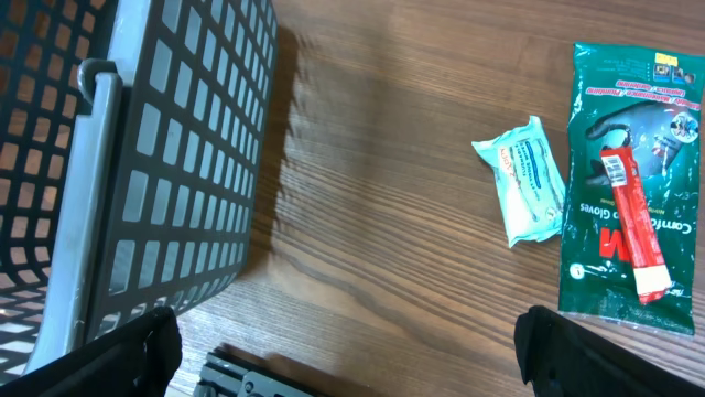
Q1. Tell me which way, left or right, the TCP should go for the red stick packet at column 652, row 277.
1. right 2. left
A1. 1

Q2. Tell me which way, left or right, the TCP should go for the small teal packet at column 518, row 156.
1. left 2. right
A2. 2

Q3. depth from camera for the small teal packet at column 518, row 156
1. 36.2cm 2. 20.7cm 3. 11.9cm
A3. 1

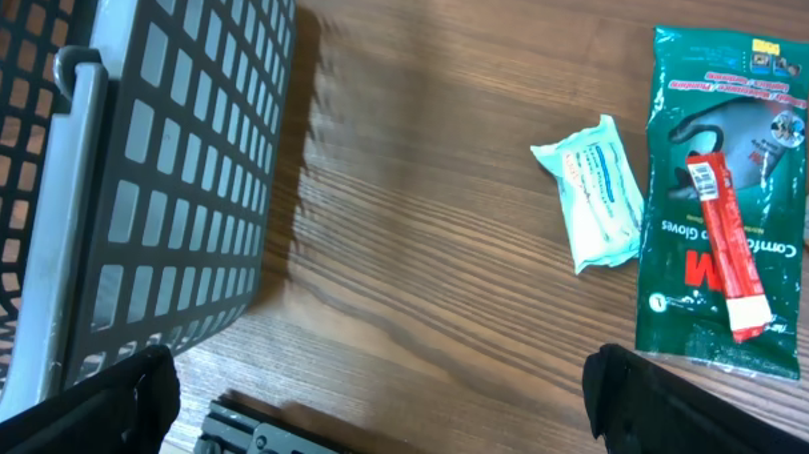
Q4. Tell me which way, left or right, the TCP should go for the grey basket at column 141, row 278.
1. right 2. left
A4. 2

Q5. Tell me which way, left or right, the TCP should go for the red stick packet at column 749, row 309.
1. left 2. right
A5. 2

Q6. depth from camera for the small teal packet at column 587, row 163
1. 77.4cm 2. 36.2cm 3. 17.0cm 4. 165.3cm
A6. 2

